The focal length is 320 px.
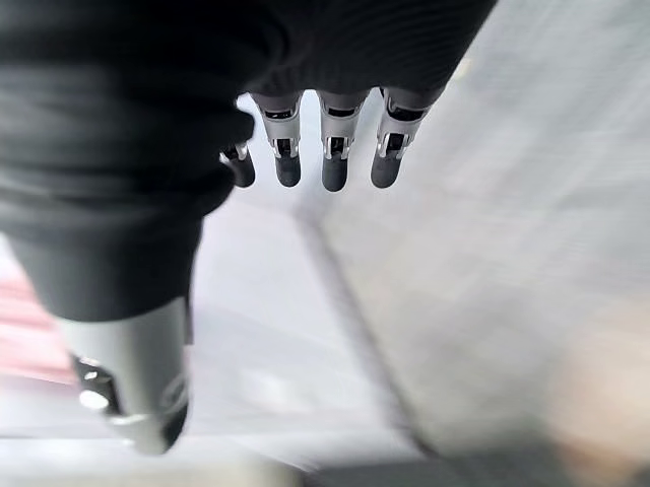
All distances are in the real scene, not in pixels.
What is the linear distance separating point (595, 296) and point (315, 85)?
740 millimetres

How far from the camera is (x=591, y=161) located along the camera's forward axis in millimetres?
641

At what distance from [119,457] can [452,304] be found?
801 millimetres

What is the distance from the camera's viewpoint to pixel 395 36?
6.7cm

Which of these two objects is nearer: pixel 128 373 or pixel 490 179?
pixel 128 373

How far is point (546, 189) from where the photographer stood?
705 millimetres

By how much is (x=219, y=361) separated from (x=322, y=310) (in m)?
0.430

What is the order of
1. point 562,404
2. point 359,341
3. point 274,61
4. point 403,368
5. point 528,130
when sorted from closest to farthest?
1. point 274,61
2. point 562,404
3. point 528,130
4. point 403,368
5. point 359,341

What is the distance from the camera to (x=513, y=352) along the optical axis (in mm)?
697

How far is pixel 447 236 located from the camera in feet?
2.956

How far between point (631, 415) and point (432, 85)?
721mm

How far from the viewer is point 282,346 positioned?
3.028 ft

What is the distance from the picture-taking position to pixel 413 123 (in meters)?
0.128

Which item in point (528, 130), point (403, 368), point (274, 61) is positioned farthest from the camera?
point (403, 368)

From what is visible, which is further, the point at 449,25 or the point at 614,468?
the point at 614,468

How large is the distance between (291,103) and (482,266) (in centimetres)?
80.7

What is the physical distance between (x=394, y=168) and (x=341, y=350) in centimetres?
93.4

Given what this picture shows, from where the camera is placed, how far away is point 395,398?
981mm

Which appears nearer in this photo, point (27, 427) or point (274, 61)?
point (274, 61)

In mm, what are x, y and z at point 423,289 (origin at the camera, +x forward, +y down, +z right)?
(943, 92, 331)

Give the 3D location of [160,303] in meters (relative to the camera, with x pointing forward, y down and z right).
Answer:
(0.072, 0.010, -0.034)

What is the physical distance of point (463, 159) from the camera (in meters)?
0.901

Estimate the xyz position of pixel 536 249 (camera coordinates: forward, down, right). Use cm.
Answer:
(69.8, -2.0, 49.0)
